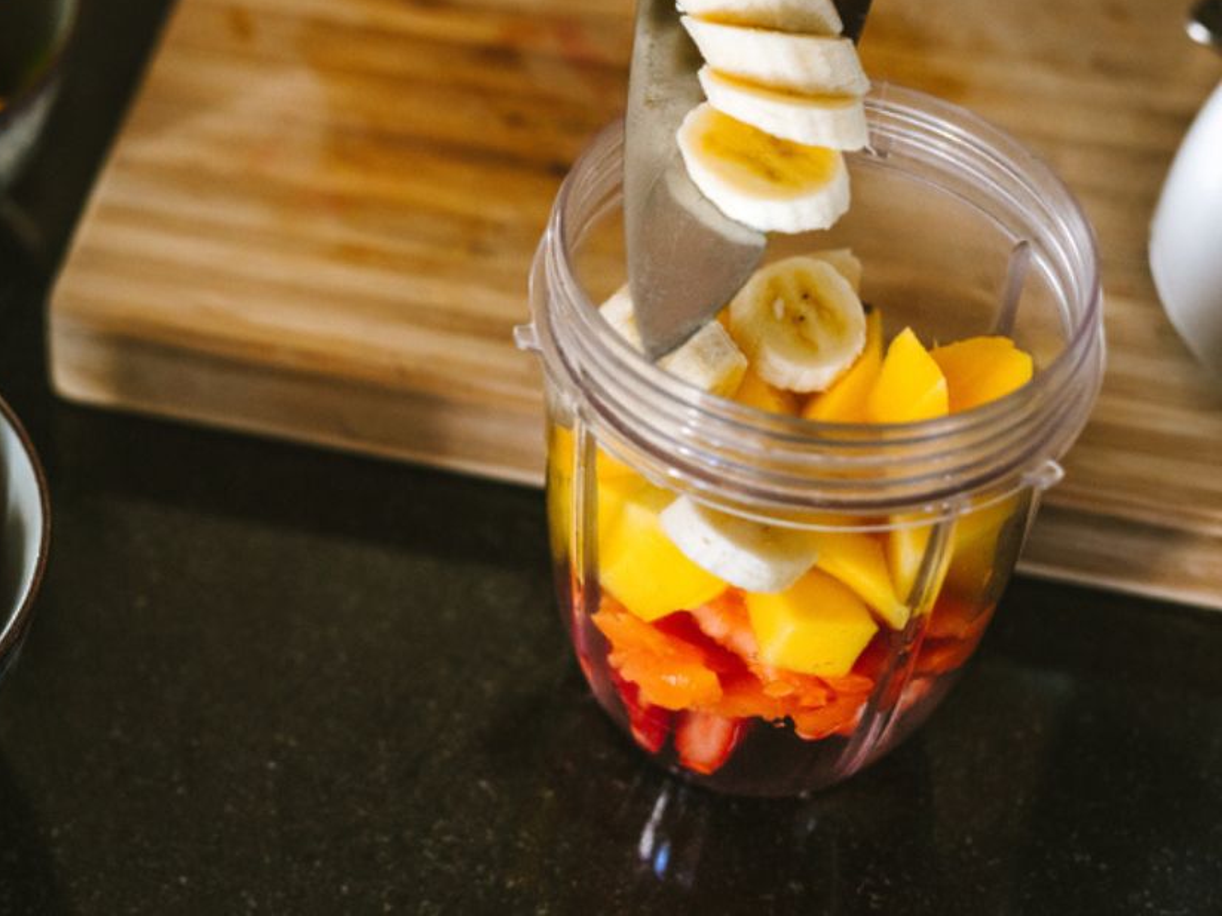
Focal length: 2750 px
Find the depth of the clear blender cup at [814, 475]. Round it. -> ~49 centimetres
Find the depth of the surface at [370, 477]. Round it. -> ~61 centimetres
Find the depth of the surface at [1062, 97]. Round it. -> ~68 centimetres
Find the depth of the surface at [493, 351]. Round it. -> ~61 centimetres
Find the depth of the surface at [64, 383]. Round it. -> ~62 centimetres
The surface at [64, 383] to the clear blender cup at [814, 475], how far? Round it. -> ~20 centimetres
